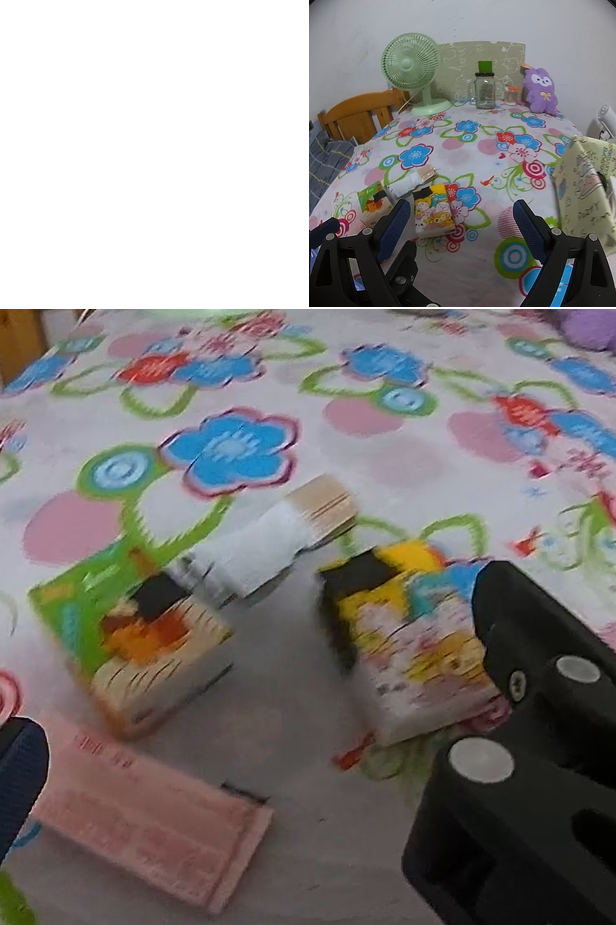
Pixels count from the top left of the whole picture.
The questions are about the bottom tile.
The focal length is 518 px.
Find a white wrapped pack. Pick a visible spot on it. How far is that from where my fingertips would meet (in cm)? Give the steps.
Where the fingertips would meet: pixel (258, 710), depth ≈ 13.1 cm
White wrapped pack: pixel (271, 539), depth ≈ 22.0 cm
Ahead = object depth - fingertip depth = 22.0 - 13.1 = 8.9 cm
Right of the fingertips ≈ 0.5 cm
Down from the fingertips ≈ -5.0 cm
Straight-line distance = sqrt(ahead^2 + right^2 + down^2) = sqrt(8.9^2 + 0.5^2 + (-5.0)^2) = 10.2 cm
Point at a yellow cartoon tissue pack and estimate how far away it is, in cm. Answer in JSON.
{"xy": [413, 653], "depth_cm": 17.2}
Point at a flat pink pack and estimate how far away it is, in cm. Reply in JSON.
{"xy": [154, 820], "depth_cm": 14.8}
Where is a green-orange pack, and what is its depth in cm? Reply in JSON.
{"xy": [132, 653], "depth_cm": 17.4}
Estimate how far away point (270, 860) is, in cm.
14.5
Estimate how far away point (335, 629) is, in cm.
19.8
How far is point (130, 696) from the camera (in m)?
0.16
